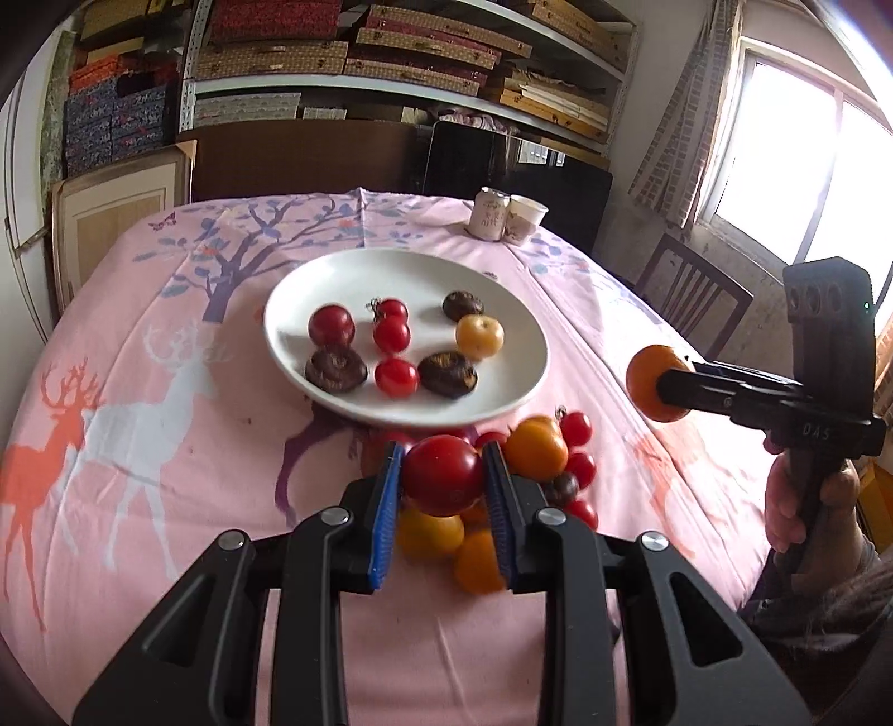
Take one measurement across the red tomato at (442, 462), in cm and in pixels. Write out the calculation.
Actual size ≈ 2.8 cm
Opposite edges: (442, 434), (442, 516)
Apparent size = 516 - 434 = 82 px
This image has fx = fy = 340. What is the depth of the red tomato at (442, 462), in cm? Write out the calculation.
Distance = focal length · actual size / apparent size = 340 · 2.8 / 82 = 11.6 cm
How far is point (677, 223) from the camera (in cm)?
112.8
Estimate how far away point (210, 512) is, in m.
0.16
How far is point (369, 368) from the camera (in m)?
0.28
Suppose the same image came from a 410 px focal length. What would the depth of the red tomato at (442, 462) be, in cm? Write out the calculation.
Distance = focal length · actual size / apparent size = 410 · 2.8 / 82 = 14.0 cm
